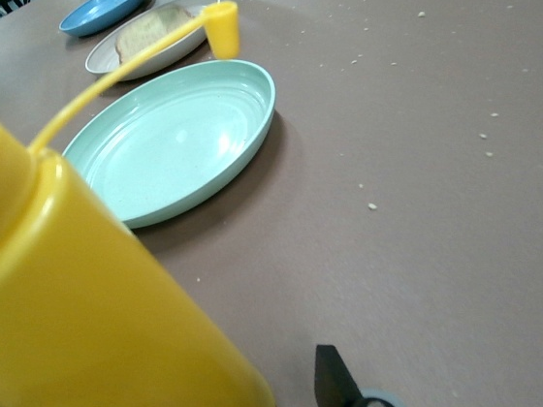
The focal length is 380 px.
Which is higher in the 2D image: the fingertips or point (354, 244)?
point (354, 244)
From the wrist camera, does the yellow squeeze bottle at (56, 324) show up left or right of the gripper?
left
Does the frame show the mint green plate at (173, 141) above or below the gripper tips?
above
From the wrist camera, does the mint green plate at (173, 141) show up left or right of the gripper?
left
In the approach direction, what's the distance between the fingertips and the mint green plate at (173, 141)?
approx. 17.5 centimeters
